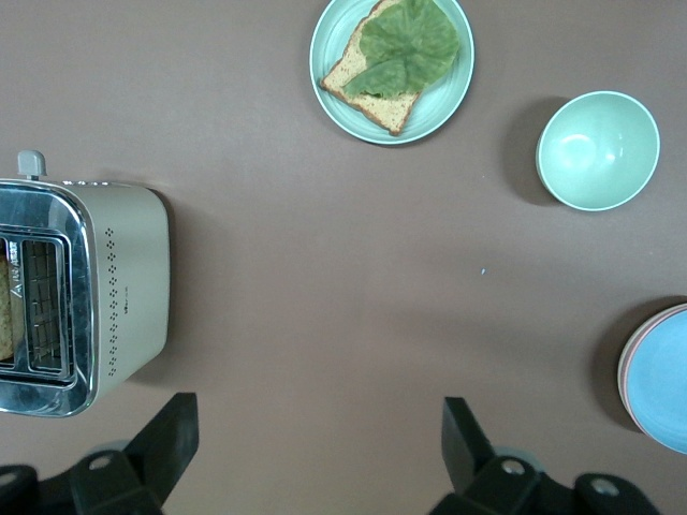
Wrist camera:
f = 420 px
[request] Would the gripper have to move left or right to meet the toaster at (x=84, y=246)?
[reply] left
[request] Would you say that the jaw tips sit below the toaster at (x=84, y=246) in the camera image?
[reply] yes
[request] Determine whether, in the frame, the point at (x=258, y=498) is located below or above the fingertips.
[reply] below
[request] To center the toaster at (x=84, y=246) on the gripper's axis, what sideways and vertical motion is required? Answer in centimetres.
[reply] left 24.9 and up 5.6
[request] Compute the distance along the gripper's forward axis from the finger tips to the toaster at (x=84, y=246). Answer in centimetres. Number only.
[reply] 24.8
